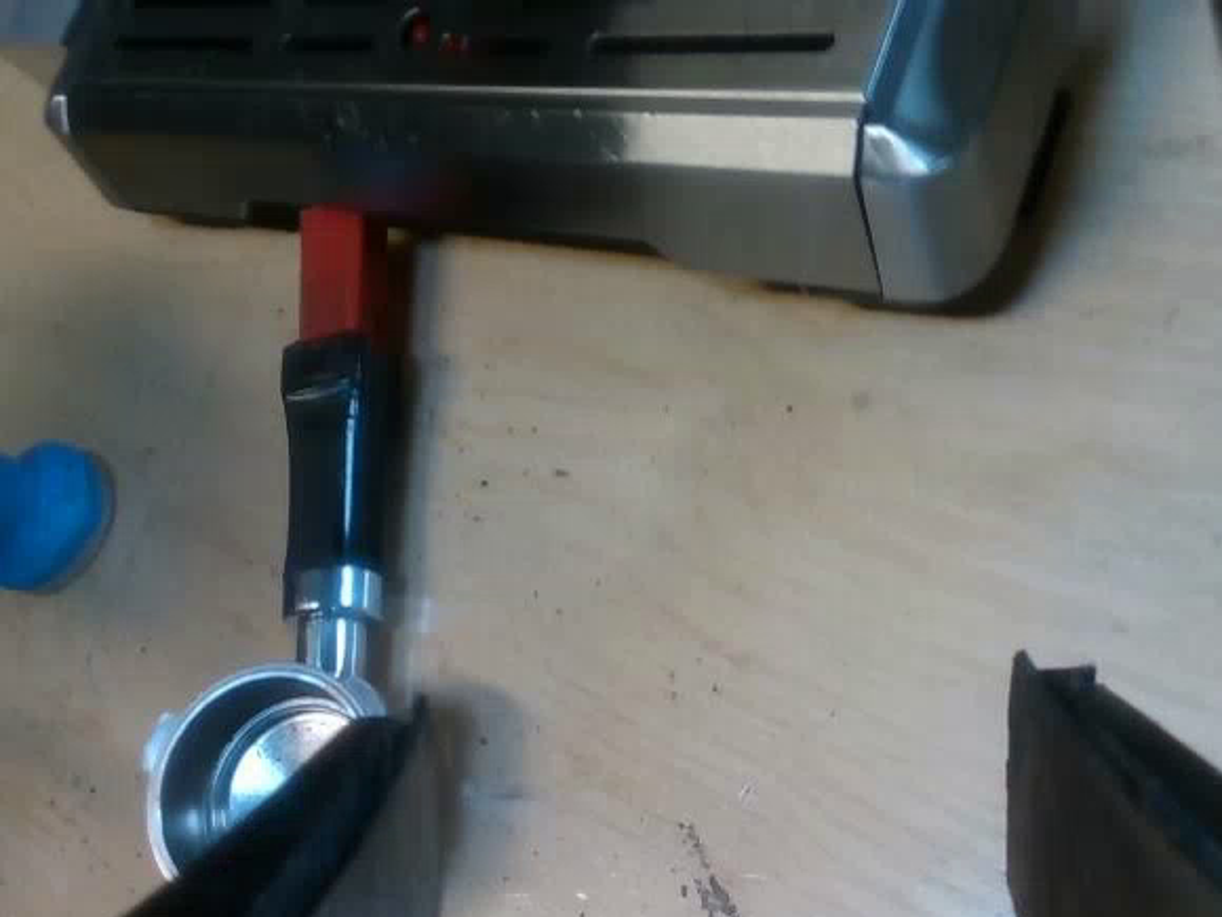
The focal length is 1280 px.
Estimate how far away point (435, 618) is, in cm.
34.7
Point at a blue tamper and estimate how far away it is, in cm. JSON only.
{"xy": [47, 513], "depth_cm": 40.9}
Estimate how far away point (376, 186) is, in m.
0.364
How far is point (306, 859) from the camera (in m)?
0.086
